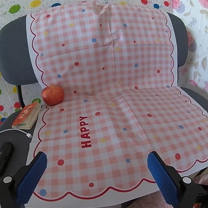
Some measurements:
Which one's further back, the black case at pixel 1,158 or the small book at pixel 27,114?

The small book

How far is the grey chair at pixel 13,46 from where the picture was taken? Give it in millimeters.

Approximately 332mm

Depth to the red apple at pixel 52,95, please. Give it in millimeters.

Approximately 401mm

